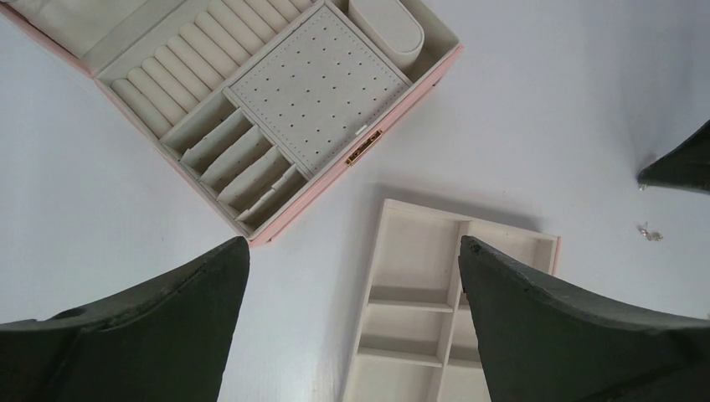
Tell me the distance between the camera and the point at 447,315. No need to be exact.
Seen from the camera, the point at 447,315 lies at a depth of 327 mm.
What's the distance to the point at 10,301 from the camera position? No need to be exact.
The image puts the point at 10,301 at a depth of 319 mm.
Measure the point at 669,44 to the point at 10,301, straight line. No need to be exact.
The estimated distance from the point at 10,301 to the point at 669,44 is 697 mm.
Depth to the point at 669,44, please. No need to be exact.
The point at 669,44 has a depth from the camera of 382 mm.
